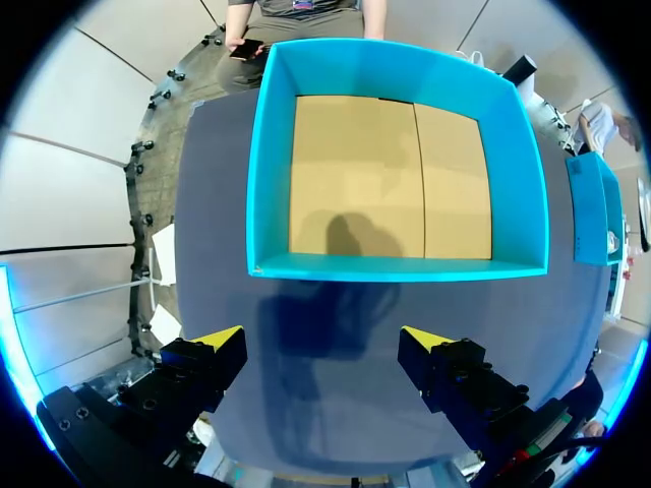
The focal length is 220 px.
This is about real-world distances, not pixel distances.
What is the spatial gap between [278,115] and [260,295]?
0.271 metres

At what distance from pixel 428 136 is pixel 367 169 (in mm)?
133

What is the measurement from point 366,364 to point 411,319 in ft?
0.360

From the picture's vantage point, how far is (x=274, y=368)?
1.123 ft

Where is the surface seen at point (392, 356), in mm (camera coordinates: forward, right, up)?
(327, 119, -187)

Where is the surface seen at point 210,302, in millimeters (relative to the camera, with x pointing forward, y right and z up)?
(345, -207, -98)

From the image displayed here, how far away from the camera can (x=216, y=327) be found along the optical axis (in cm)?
34.7

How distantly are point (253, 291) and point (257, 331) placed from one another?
0.074m

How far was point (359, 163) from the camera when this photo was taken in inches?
12.33

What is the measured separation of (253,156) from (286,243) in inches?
5.83

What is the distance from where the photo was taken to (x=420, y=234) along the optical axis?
1.028 feet

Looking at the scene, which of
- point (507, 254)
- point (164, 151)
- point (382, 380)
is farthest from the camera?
point (164, 151)

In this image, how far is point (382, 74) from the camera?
0.772 feet

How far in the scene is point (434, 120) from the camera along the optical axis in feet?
0.981

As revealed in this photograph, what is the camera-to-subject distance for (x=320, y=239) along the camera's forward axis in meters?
0.323

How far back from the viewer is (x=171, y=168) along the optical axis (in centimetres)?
115.2

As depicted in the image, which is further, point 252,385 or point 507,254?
point 252,385

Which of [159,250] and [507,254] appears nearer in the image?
[507,254]

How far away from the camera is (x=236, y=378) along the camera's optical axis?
1.151ft

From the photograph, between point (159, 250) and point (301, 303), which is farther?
point (159, 250)

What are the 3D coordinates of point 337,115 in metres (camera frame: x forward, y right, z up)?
(0.310, 0.023, 0.223)

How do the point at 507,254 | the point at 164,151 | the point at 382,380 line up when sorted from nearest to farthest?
the point at 507,254
the point at 382,380
the point at 164,151

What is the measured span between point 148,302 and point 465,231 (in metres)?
1.876
